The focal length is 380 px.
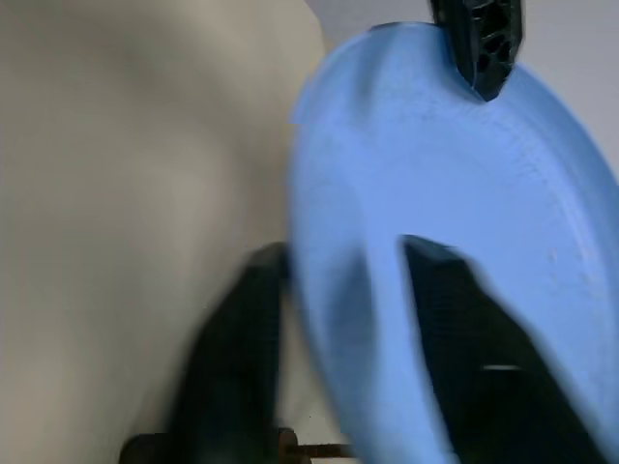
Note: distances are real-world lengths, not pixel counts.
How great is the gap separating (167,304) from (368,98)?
6.31 inches

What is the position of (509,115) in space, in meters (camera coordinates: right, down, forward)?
(0.092, -0.052, 0.170)

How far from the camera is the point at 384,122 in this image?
14.4 cm

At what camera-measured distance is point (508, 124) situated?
0.17 metres

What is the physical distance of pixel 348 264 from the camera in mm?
110

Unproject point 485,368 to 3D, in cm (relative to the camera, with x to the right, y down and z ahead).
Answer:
(3.1, 2.4, 6.5)

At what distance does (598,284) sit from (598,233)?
0.93 inches

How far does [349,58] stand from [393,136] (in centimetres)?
3.3

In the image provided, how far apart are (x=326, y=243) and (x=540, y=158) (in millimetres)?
128

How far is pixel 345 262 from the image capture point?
0.361ft

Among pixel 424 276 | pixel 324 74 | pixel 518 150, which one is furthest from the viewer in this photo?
pixel 518 150

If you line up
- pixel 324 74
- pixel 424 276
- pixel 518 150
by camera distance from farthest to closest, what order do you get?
pixel 518 150
pixel 324 74
pixel 424 276

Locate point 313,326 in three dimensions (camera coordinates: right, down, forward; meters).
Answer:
(0.002, 0.023, 0.091)

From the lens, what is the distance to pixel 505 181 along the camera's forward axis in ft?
0.57

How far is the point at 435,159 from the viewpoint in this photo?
15.6 centimetres

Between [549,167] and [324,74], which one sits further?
[549,167]

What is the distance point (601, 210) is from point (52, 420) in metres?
0.26

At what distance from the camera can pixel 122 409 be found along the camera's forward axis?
0.602 ft

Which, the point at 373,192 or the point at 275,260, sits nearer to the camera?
the point at 275,260

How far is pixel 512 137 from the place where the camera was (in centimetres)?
17.3

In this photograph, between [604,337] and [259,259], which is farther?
[604,337]

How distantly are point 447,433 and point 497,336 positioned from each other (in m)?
0.02

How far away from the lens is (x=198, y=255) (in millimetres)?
253
